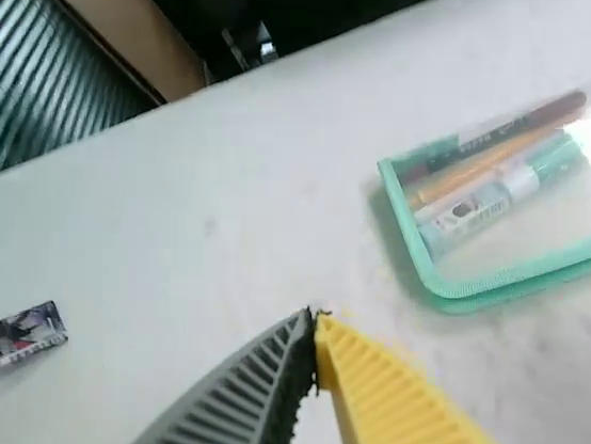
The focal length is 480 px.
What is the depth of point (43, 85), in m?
0.805
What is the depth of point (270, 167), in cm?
41.4
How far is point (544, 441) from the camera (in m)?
0.227
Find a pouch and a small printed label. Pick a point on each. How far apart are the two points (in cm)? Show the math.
Pouch: at (512, 280), depth ≈ 27.9 cm
Small printed label: at (27, 329), depth ≈ 35.2 cm
Gap in the image plane ≈ 33.1 cm
Depth gap = 35.2 − 27.9 = 7.3 cm
Total distance = √(gap in the image plane² + depth gap²) = √(33.1² + 7.3²) = 33.9 cm
